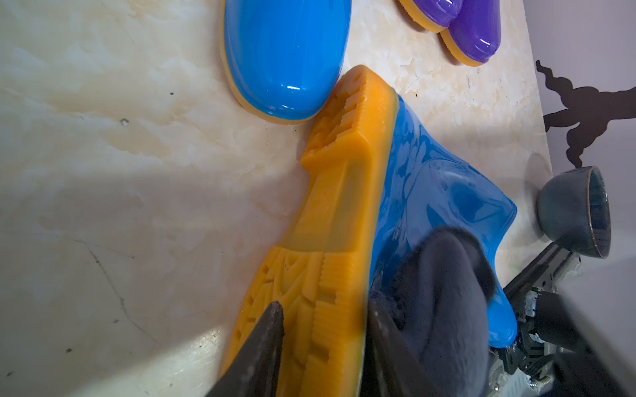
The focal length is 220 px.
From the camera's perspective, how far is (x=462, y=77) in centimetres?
30.1

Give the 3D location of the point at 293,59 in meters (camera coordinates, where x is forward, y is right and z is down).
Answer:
(0.125, -0.015, -0.070)

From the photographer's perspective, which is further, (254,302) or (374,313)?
(254,302)

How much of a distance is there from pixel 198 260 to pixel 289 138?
0.094 m

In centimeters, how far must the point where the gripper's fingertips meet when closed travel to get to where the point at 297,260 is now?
2.5

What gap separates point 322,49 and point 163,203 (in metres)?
0.123

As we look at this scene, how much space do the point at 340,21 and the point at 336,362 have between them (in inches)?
6.67

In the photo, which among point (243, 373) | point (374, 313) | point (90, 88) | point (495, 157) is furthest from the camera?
point (495, 157)

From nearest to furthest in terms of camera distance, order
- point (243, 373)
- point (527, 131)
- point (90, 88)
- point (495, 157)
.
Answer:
point (243, 373) → point (90, 88) → point (495, 157) → point (527, 131)

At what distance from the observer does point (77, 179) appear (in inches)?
4.14

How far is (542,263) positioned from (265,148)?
19.74 inches

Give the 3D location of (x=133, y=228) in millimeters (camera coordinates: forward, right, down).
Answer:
(114, -96, 18)

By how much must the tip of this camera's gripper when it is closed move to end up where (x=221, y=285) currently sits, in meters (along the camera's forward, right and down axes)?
(0.037, -0.059, 0.003)

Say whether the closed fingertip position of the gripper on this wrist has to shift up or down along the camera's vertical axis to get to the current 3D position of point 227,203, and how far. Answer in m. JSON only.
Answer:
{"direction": "up", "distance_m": 0.043}

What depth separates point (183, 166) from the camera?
0.418 ft

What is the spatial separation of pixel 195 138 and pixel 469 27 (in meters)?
0.305

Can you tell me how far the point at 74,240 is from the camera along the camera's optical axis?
10.3 cm

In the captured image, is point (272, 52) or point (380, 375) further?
point (272, 52)

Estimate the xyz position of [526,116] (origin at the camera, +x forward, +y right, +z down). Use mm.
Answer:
(409, 381, -128)

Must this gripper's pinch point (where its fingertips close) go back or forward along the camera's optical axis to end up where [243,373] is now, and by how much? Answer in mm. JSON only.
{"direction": "back", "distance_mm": 35}

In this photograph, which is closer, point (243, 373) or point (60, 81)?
point (243, 373)

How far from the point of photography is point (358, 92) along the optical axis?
128 mm

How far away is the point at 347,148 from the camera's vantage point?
0.387 ft

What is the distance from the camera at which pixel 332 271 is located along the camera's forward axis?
89 millimetres

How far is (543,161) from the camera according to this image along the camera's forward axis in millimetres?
435

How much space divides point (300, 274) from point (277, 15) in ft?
0.414

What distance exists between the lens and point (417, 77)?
249mm
